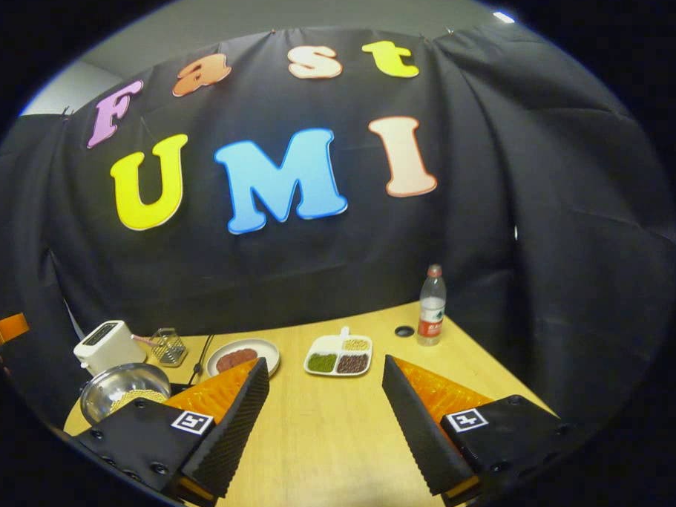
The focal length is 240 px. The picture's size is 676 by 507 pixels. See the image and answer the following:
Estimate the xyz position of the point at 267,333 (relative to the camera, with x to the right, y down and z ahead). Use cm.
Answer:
(-22.4, 29.0, 69.7)

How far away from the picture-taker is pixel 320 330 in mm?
679

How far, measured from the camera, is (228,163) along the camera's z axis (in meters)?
0.605

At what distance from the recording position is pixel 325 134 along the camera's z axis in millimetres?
625

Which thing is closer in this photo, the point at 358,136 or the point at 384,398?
the point at 384,398

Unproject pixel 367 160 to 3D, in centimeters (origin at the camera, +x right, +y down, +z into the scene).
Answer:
(9.1, -31.3, 65.6)

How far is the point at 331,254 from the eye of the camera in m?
0.704

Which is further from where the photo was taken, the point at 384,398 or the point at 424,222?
the point at 424,222

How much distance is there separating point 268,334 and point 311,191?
0.515 m

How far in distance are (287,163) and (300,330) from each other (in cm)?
57.0

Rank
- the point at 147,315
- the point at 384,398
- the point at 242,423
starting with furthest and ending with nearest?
the point at 147,315 → the point at 384,398 → the point at 242,423

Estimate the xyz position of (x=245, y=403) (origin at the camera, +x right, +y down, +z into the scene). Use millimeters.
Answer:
(-43, 80, 85)

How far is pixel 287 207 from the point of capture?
659 millimetres

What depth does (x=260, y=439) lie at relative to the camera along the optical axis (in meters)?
0.294

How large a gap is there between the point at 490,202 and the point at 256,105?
84.4 centimetres

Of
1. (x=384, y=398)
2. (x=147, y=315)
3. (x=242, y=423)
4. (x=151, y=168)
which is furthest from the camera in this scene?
(x=147, y=315)

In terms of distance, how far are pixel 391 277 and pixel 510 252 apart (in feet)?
1.582

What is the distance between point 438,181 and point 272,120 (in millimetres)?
557

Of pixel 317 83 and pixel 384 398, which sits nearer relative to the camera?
pixel 384 398

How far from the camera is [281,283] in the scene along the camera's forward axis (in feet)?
2.314

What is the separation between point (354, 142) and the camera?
63.9cm

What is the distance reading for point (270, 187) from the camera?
0.639 meters

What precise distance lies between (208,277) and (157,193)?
0.363 metres
